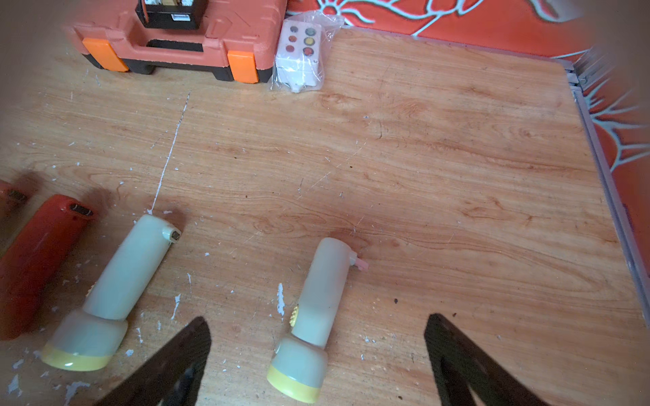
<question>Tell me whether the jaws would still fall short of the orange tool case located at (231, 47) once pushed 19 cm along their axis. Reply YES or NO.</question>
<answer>YES</answer>
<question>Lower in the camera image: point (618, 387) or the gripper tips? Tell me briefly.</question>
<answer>In the camera image, point (618, 387) appears lower than the gripper tips.</answer>
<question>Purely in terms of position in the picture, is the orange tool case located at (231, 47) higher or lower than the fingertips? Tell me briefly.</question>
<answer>The orange tool case located at (231, 47) is higher in the picture.</answer>
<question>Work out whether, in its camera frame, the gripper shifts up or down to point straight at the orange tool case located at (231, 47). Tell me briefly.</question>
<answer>In the picture, up.</answer>
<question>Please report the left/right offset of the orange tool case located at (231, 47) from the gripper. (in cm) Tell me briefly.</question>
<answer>Just about 11.6 cm to the left.</answer>
